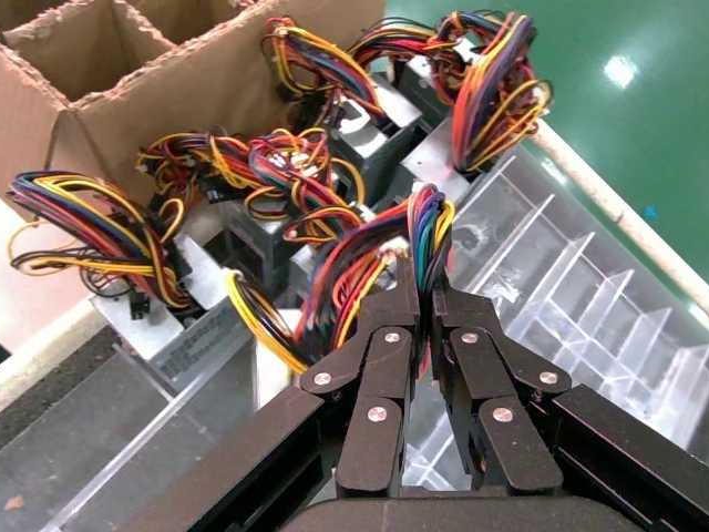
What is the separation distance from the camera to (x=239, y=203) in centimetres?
39.4

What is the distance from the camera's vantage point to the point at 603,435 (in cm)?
8.4

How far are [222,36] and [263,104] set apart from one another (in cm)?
9.9

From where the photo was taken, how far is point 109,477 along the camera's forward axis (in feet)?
1.46

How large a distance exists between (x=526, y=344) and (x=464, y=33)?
1.182ft

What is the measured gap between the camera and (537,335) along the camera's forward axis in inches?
23.17

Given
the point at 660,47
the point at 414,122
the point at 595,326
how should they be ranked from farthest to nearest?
the point at 660,47 → the point at 595,326 → the point at 414,122

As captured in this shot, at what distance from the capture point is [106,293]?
35.2 centimetres

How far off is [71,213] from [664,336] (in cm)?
69.2

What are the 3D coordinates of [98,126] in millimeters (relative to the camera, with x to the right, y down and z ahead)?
(-185, -101, 363)

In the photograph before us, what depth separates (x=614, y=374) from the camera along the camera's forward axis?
594mm

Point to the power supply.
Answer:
(353,283)

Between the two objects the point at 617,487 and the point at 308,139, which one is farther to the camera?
the point at 308,139

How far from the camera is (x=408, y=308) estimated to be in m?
0.13

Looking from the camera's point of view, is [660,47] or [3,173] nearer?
[3,173]

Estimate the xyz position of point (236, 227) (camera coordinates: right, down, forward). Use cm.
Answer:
(-10.4, -3.4, 44.1)

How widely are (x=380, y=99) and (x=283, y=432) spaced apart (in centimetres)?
42.0

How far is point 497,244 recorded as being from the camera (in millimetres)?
620
